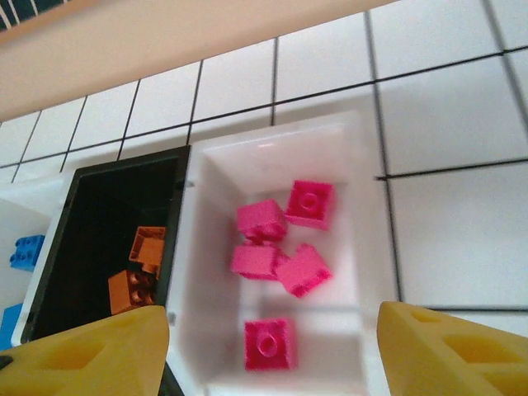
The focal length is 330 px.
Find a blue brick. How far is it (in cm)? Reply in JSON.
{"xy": [25, 257], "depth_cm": 32.0}
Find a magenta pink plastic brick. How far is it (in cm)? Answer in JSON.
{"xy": [270, 340], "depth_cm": 22.0}
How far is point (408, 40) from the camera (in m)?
0.304
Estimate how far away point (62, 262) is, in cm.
25.3
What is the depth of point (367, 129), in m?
0.282
